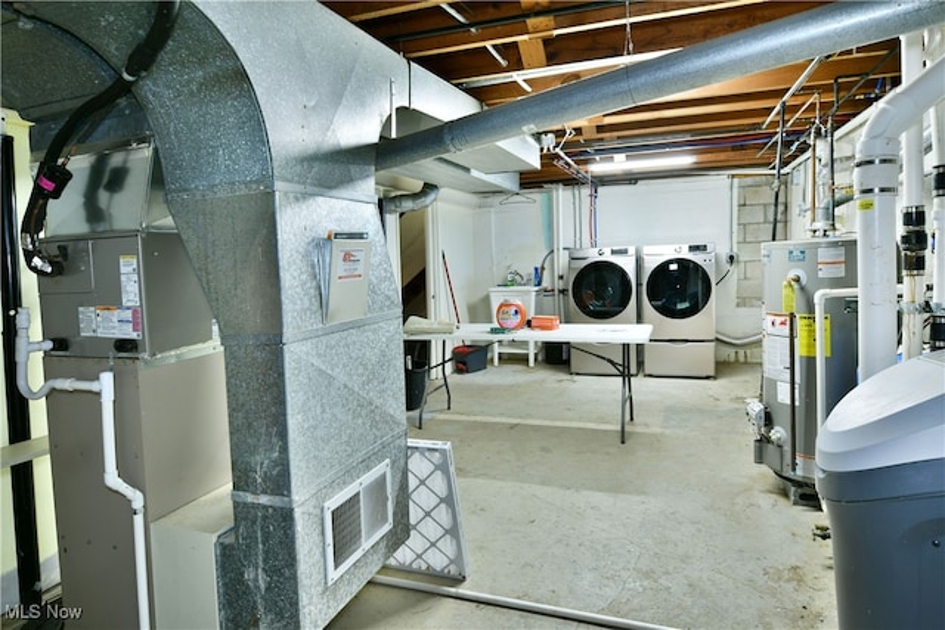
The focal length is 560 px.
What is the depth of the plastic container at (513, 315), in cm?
445.3
